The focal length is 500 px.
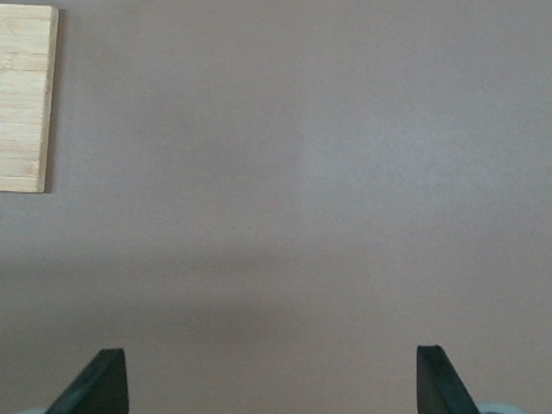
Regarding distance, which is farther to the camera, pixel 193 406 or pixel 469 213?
pixel 193 406

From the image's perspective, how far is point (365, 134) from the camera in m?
0.60

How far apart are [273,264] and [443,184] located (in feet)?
0.75

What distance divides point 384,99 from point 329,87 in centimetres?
7.0

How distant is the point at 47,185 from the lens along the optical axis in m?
0.64

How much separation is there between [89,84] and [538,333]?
635 millimetres

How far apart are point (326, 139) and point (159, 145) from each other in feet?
0.69

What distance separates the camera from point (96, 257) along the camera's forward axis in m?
0.64

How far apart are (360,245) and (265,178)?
14.1cm

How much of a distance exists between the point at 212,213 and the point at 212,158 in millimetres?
68

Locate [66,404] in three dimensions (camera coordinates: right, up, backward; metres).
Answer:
(-0.049, -0.047, -0.123)

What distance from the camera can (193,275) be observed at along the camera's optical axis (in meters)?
0.62

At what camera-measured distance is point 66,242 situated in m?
0.64

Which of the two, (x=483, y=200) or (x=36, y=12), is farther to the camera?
(x=36, y=12)

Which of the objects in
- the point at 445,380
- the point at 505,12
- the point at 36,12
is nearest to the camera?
the point at 445,380

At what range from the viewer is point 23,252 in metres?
0.65

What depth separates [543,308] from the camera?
22.79 inches

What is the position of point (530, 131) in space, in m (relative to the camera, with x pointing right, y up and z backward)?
(0.311, 0.092, -0.577)

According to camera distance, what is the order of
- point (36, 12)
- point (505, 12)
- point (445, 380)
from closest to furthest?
1. point (445, 380)
2. point (505, 12)
3. point (36, 12)

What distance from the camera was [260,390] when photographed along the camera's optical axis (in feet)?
2.02

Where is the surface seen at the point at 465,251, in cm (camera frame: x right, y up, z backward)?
(23.0, -5.4, -58.8)

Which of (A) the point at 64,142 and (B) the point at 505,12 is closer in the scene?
(B) the point at 505,12

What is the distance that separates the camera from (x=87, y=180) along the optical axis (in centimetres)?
63.7
